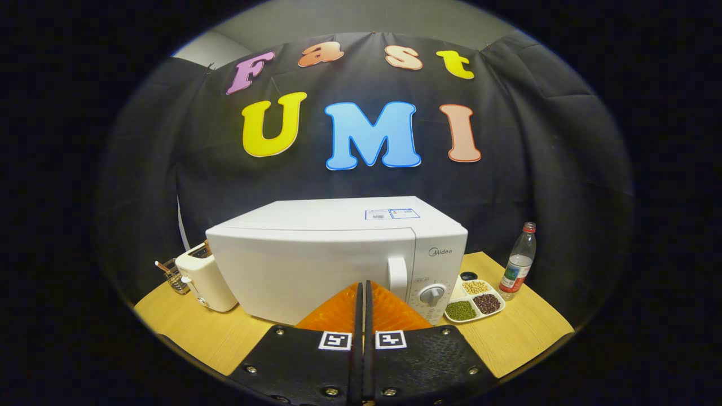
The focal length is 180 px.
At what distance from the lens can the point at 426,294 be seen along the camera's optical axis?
0.22 metres

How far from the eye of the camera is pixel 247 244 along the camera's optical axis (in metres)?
0.21

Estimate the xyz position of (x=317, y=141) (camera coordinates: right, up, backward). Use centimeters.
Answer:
(-17.7, 28.8, -61.3)

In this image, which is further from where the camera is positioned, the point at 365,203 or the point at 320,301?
the point at 365,203

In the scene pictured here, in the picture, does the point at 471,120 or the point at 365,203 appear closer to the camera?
the point at 365,203

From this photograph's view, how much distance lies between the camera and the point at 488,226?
0.64m

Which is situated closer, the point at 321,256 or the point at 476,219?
the point at 321,256

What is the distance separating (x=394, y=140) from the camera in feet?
2.00

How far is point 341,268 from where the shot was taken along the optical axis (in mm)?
211

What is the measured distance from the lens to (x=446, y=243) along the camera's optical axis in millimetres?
203

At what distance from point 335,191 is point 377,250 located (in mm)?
477

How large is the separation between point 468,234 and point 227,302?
0.82 m

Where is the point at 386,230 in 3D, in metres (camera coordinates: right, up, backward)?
(0.024, -0.028, -0.218)

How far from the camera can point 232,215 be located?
64.8cm

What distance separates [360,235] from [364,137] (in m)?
0.52

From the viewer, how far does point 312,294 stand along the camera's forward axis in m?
0.23

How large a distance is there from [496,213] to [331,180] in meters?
0.67
